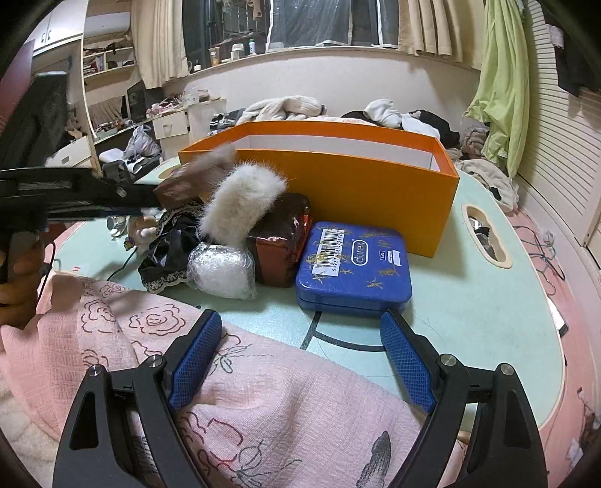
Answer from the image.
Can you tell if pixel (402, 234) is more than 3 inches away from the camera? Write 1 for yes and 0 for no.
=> 1
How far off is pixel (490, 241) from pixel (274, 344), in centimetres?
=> 21.5 centimetres
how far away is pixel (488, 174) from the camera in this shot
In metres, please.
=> 0.625 metres
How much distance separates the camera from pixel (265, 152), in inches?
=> 5.9 inches
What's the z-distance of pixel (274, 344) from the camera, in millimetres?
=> 101 millimetres
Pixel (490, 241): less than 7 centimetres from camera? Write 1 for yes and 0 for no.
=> 0
